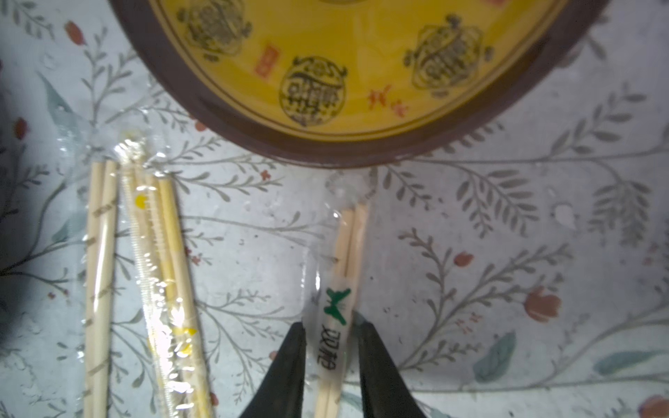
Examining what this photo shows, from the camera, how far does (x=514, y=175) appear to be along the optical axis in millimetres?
83

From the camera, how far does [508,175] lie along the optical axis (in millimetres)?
83

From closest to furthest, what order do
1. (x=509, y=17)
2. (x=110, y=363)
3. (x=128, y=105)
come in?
(x=509, y=17) < (x=128, y=105) < (x=110, y=363)

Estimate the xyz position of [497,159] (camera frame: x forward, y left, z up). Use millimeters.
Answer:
(83, -59, 15)

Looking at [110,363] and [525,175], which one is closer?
[525,175]

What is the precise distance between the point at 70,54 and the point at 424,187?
0.15 metres

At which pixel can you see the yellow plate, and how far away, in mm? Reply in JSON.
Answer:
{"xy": [361, 54], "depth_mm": 79}

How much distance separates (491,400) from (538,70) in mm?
114

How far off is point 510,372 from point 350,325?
6.6cm

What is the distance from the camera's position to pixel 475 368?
9.5 cm

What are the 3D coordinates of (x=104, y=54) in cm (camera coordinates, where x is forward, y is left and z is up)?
(9.5, 9.3, 5.7)

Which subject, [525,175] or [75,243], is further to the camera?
[75,243]

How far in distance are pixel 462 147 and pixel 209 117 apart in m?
0.09

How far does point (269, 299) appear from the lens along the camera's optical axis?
102mm

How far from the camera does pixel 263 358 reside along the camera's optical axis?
107 millimetres

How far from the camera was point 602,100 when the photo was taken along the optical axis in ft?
0.25

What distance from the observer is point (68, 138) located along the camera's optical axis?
0.10 m

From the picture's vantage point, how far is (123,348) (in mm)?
116
